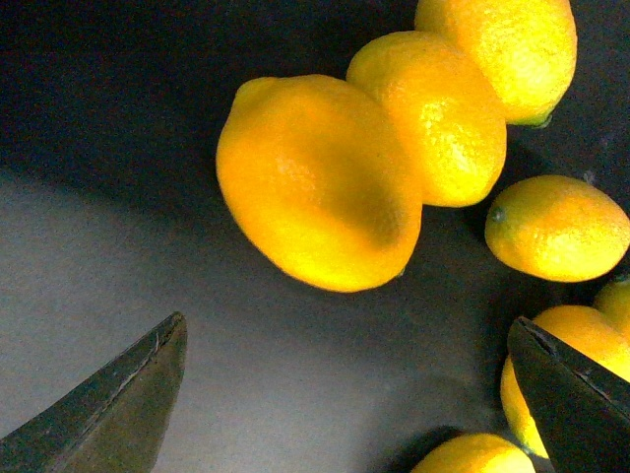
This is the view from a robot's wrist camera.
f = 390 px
the spot at (288, 106) depth from viewpoint = 12.3 cm
lens-to-spot at (524, 202) distance = 19.6 cm
the spot at (598, 440) range from camera = 7.3 cm
camera-to-spot at (434, 198) distance = 16.2 cm
more remote of the spot at (384, 379) and the spot at (527, 357) = the spot at (384, 379)
camera-to-spot at (49, 428) distance = 6.2 cm
